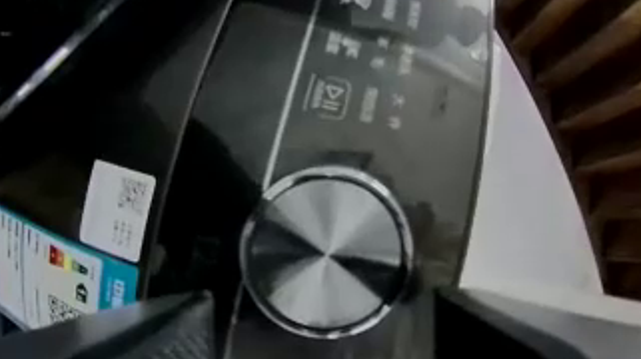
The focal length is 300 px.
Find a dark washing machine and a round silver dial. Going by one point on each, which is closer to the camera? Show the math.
Dark washing machine: at (210, 66), depth ≈ 13.0 cm
Round silver dial: at (326, 250), depth ≈ 10.6 cm
Comparison: 10.6 < 13.0
Closer: round silver dial
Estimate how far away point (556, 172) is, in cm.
155.0
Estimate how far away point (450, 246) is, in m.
0.125
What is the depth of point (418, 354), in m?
0.117
